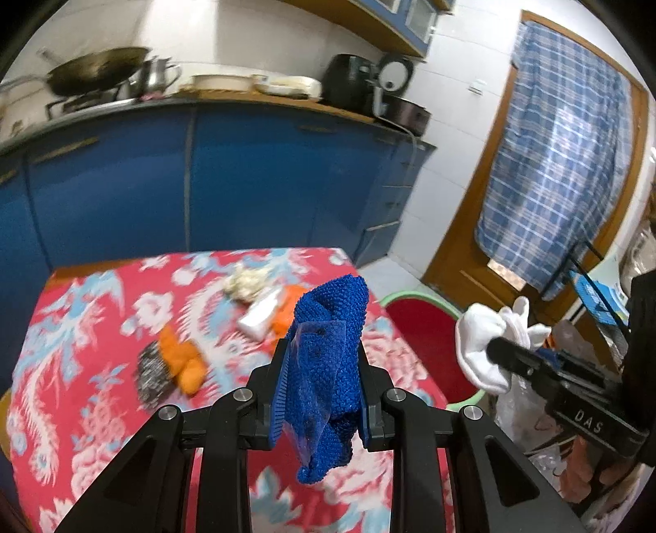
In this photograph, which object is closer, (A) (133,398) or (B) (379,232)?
(A) (133,398)

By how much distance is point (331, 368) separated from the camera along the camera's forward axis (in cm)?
8.3

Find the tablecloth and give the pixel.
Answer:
(101, 327)

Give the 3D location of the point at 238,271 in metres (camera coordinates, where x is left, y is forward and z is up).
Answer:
(0.117, 0.319, -0.005)

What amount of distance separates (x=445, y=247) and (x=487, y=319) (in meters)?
1.340

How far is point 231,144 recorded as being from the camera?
522 millimetres

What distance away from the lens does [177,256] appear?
36.7cm

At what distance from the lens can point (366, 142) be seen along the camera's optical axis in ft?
2.827

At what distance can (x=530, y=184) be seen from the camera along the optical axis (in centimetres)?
91.5

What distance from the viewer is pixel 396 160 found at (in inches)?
42.23

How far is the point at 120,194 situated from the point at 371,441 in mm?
586

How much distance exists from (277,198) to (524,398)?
0.743m

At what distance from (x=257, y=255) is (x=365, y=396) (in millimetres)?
372

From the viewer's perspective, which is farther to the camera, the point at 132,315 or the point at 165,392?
the point at 132,315

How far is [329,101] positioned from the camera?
0.917 metres

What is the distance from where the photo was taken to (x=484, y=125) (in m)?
0.994

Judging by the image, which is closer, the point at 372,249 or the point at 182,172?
the point at 182,172

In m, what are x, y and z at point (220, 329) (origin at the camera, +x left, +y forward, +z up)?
(0.131, 0.285, -0.077)
